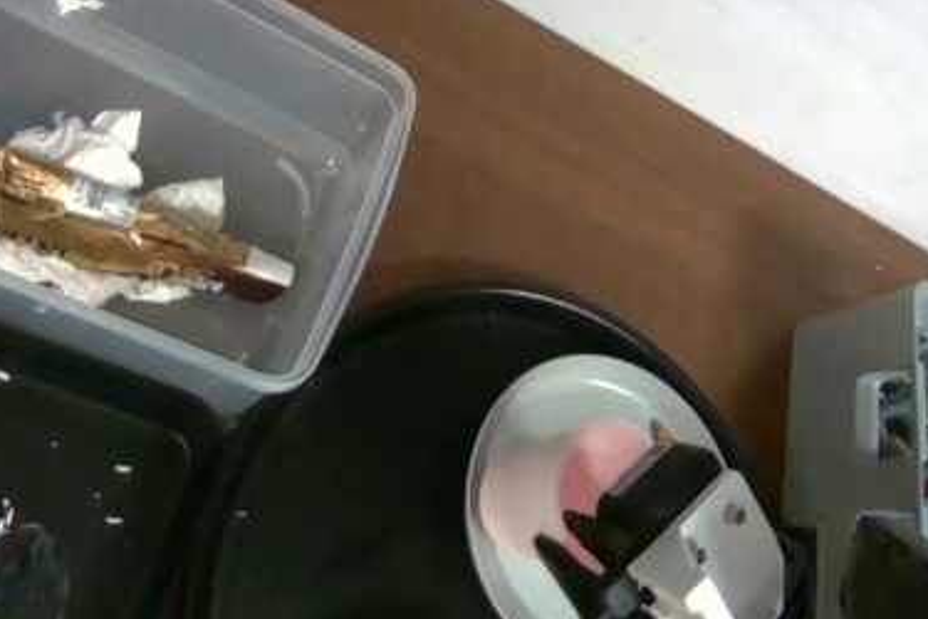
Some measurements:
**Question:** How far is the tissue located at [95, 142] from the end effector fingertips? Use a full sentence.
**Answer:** The distance separating the tissue located at [95, 142] from the fingertips is 35.3 cm.

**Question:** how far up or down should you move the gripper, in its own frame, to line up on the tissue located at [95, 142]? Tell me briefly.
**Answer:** Shift 3.7 cm down.

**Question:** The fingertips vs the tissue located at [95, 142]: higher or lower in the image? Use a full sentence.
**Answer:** The fingertips are lower in the image.

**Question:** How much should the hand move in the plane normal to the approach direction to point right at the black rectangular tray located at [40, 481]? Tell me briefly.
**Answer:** Move 19.3 cm to the left and 17.0 cm down.

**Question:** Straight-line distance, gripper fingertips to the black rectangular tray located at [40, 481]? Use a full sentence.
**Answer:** The black rectangular tray located at [40, 481] is located 33.7 cm from the end effector's fingertips.

